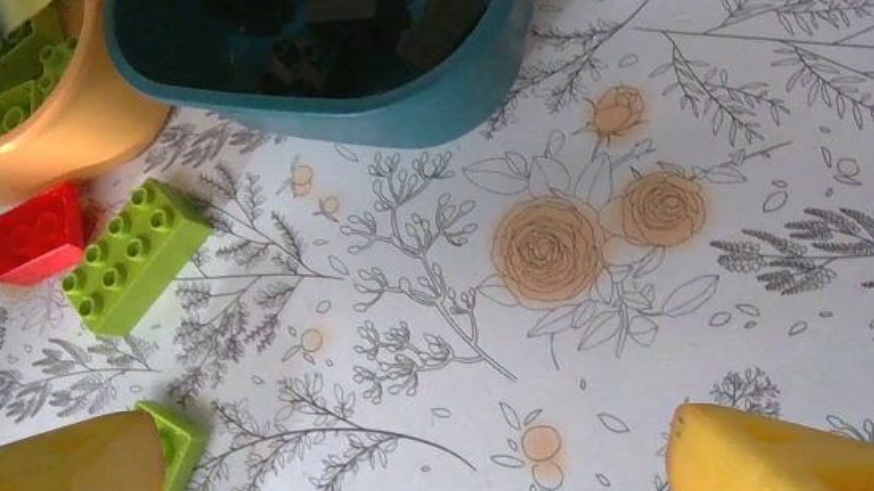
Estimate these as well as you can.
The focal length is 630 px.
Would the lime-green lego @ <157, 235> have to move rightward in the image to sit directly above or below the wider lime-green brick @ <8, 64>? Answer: no
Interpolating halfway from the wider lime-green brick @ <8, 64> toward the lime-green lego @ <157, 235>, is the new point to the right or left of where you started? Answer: right
